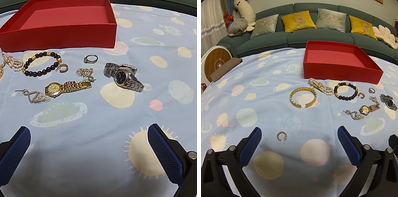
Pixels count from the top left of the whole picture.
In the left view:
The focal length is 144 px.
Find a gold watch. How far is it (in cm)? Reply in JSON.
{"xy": [68, 87], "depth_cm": 20.0}
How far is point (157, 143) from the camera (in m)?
0.089
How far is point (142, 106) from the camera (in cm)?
17.8
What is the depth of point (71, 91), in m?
0.199
